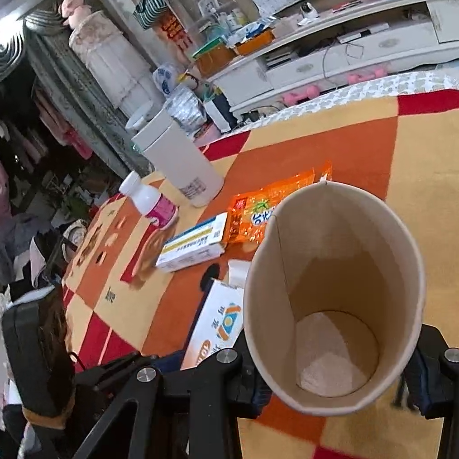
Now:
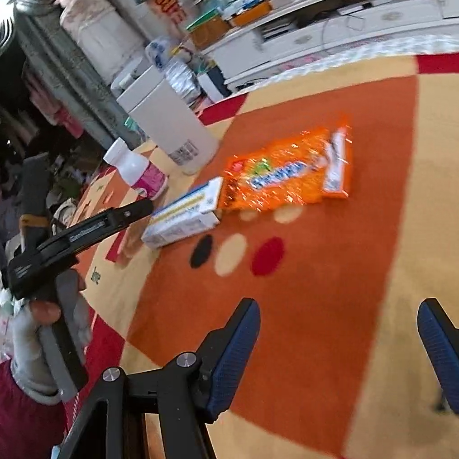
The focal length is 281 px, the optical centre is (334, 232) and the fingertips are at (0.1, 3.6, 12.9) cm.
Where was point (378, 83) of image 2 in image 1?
[363, 124]
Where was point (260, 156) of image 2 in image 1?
[259, 196]
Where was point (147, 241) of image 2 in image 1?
[161, 266]
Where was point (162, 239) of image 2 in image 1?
[175, 265]
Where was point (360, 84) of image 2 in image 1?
[348, 126]
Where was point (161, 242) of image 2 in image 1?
[174, 267]
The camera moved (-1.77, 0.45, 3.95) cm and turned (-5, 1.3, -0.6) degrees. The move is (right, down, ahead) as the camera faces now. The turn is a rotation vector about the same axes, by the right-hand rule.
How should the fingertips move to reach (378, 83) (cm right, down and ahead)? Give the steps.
Match in image 1: (363, 124)
Lens distortion: too large to triangulate
Estimated depth ≈ 27.1 cm
Right of the camera ≈ 4.8 cm
Down from the camera ≈ -16.2 cm
Offset = (right, down, depth) - fingertips = (4.8, -16.2, 27.1) - (0.1, 3.6, 12.9) = (4.7, -19.8, 14.2) cm
Between the fingers? no
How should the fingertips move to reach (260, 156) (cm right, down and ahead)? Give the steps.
Match in image 1: (259, 196)
Lens distortion: too large to triangulate
Estimated depth ≈ 24.4 cm
Right of the camera ≈ -6.7 cm
Down from the camera ≈ -6.9 cm
Offset = (right, down, depth) - fingertips = (-6.7, -6.9, 24.4) - (0.1, 3.6, 12.9) = (-6.8, -10.5, 11.5) cm
Between the fingers? no
